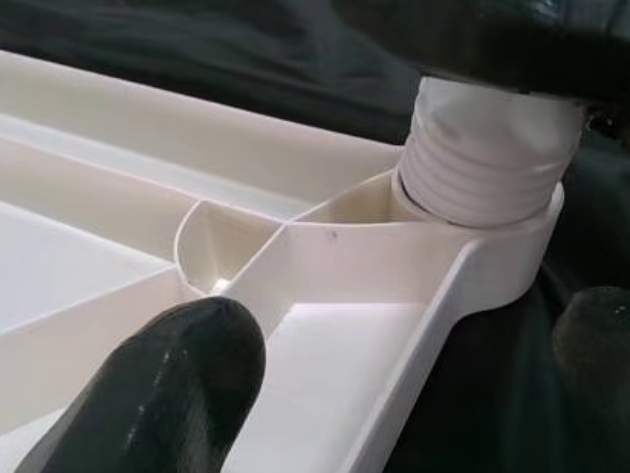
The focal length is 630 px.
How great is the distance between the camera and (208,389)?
7.7 cm

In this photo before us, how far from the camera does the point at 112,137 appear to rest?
276mm

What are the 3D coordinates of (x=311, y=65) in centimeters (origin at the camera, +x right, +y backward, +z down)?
(-0.2, -33.5, -8.9)

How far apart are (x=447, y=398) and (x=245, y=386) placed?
10.9 centimetres

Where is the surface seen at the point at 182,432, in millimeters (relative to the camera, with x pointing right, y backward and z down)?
(-14, -67, 21)

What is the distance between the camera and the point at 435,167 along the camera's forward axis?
18.2 centimetres

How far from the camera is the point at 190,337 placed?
7.8 cm

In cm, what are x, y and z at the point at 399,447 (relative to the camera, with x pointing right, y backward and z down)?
(2.4, -17.1, 5.9)

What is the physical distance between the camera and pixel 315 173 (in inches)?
9.39

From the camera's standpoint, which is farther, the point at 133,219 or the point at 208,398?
the point at 133,219

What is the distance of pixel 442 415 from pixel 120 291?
9.8 centimetres

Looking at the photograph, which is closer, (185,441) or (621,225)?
(185,441)

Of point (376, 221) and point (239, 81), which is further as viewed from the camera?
point (239, 81)

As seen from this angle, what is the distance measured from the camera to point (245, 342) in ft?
0.299

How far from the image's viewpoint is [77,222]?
229 mm

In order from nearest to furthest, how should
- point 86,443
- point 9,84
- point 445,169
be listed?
point 86,443 < point 445,169 < point 9,84

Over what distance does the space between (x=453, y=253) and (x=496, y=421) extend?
5.1cm

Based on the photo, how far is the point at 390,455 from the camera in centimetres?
16.8

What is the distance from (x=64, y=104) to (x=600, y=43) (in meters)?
0.237

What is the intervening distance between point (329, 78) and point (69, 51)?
146 mm

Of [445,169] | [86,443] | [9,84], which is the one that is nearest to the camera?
[86,443]

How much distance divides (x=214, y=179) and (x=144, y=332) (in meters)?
0.184

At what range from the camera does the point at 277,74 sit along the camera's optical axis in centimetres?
33.1
